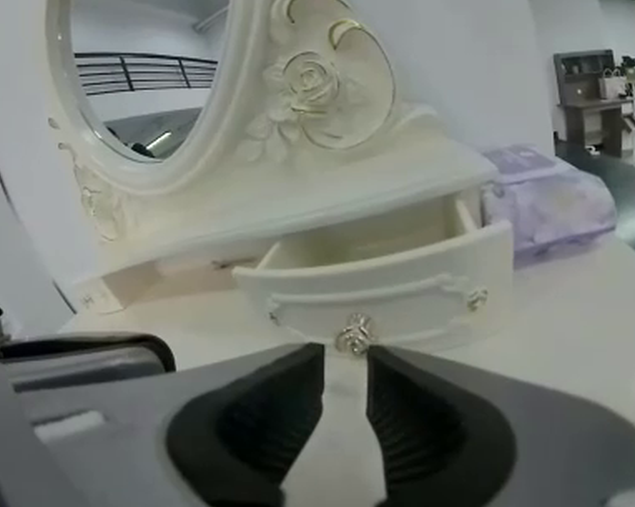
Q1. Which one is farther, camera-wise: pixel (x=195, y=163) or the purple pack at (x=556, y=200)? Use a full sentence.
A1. In terms of distance to the camera, between pixel (x=195, y=163) and the purple pack at (x=556, y=200) the larger belongs to pixel (x=195, y=163).

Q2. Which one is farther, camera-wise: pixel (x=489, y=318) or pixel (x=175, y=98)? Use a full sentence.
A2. In terms of distance to the camera, between pixel (x=489, y=318) and pixel (x=175, y=98) the larger belongs to pixel (x=175, y=98).

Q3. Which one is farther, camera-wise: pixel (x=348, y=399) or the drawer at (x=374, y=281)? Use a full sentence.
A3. In terms of distance to the camera, between pixel (x=348, y=399) and the drawer at (x=374, y=281) the larger belongs to pixel (x=348, y=399).

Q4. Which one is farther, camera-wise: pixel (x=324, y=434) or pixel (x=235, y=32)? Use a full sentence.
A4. In terms of distance to the camera, between pixel (x=324, y=434) and pixel (x=235, y=32) the larger belongs to pixel (x=235, y=32).

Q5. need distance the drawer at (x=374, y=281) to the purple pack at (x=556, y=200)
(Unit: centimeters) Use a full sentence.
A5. In the real scene, the drawer at (x=374, y=281) and the purple pack at (x=556, y=200) are separated by 15.4 centimetres, point to point.

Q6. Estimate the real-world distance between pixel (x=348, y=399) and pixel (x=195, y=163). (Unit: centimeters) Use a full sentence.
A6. Pixel (x=348, y=399) and pixel (x=195, y=163) are 32.8 centimetres apart.

